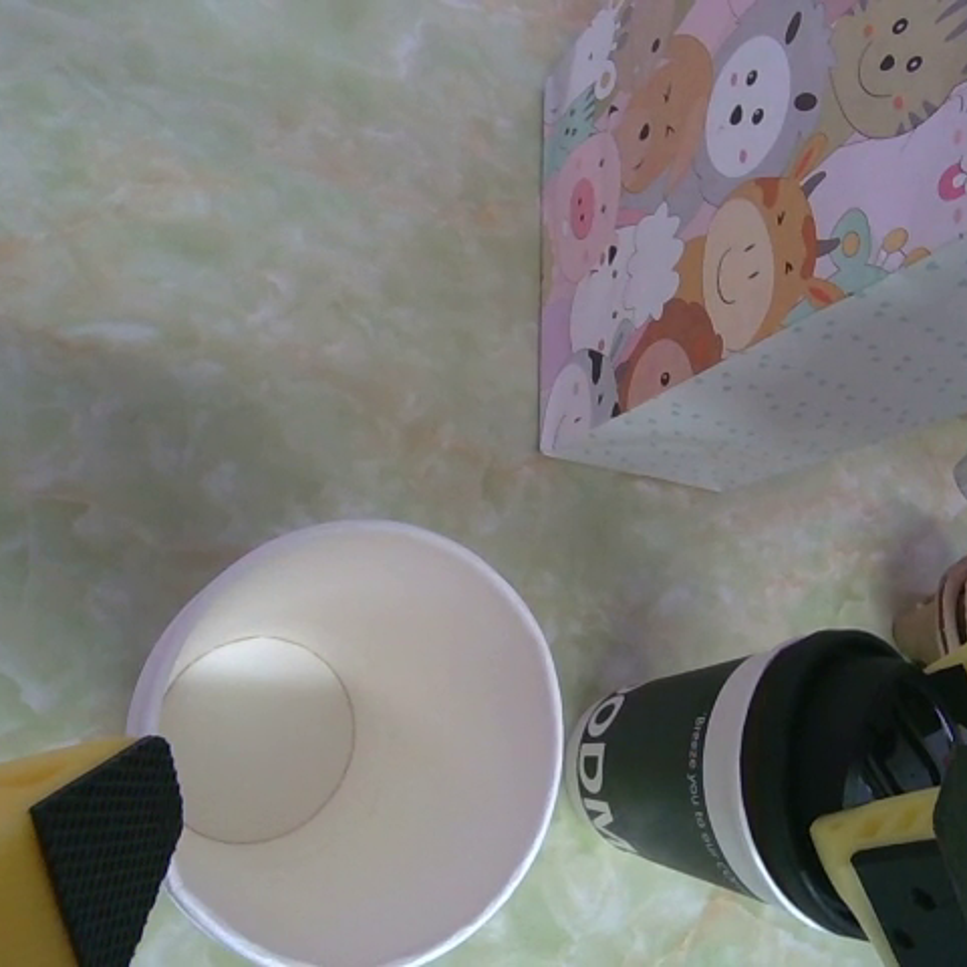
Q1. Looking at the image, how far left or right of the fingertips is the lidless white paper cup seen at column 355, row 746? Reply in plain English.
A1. Estimate: 0.065 m to the left.

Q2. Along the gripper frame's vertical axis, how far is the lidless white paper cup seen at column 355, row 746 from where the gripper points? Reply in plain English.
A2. It's 0.127 m down in the gripper's frame.

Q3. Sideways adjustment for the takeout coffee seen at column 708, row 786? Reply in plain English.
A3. 0.046 m to the right or so.

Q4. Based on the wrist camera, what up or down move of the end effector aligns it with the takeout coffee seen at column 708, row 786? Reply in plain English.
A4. Target offset 0.124 m down.

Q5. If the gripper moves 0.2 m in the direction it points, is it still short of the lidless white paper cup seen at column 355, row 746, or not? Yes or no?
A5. no

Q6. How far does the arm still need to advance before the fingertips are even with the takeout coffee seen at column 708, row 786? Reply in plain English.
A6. Close to 0.096 m.

